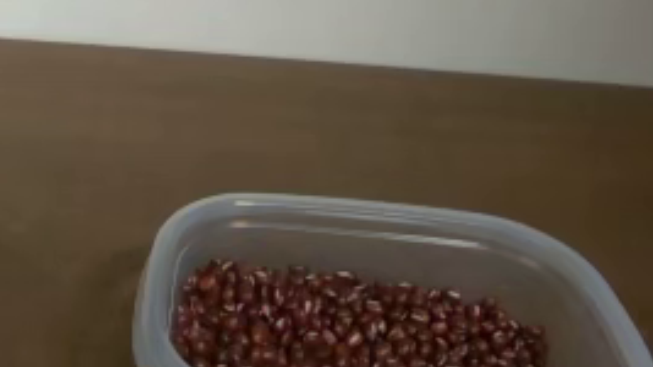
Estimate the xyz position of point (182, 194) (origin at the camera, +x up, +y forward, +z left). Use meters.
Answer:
(-0.006, 0.444, 0.081)

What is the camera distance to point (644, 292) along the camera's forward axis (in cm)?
43.6

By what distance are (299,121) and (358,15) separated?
12.0 centimetres

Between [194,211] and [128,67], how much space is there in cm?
30.3

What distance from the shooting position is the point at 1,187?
42.1cm

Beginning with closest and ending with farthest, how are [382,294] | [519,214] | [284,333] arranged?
1. [284,333]
2. [382,294]
3. [519,214]

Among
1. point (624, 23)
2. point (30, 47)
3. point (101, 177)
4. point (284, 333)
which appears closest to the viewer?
point (284, 333)

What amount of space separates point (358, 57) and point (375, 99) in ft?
0.204

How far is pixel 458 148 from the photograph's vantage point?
1.761ft

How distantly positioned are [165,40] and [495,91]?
24.8cm

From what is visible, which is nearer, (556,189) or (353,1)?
(556,189)

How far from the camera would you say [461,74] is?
640 millimetres

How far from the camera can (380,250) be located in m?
0.327

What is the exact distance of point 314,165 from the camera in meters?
0.492

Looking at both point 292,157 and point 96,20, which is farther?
point 96,20

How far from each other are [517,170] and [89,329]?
0.291m

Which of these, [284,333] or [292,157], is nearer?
[284,333]

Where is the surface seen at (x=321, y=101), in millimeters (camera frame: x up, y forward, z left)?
(57, 566, 5)

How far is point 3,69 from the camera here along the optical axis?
21.47 inches

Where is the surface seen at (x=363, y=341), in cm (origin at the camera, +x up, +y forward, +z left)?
(-5.7, 30.3, -1.2)

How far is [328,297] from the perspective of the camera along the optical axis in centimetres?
31.6

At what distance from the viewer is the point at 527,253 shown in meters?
0.324

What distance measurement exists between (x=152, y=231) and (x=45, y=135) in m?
0.118
